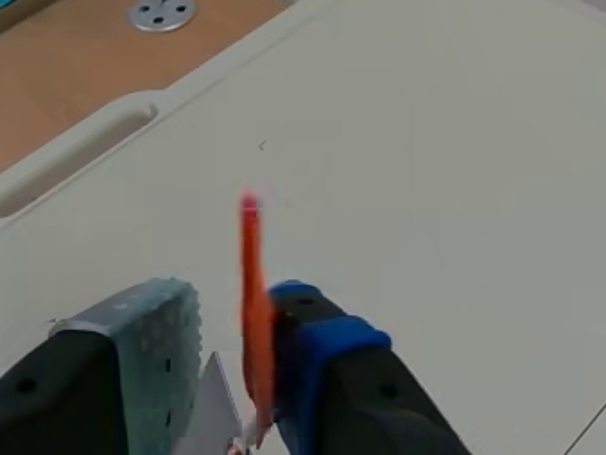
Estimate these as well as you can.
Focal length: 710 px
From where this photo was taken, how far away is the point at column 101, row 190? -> approximately 34.3 cm
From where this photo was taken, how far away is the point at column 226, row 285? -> approximately 30.7 cm
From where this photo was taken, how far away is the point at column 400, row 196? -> approximately 33.2 cm
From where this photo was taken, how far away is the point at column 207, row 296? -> approximately 30.4 cm
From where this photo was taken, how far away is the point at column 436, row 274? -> approximately 30.2 cm
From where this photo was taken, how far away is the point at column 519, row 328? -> approximately 28.2 cm
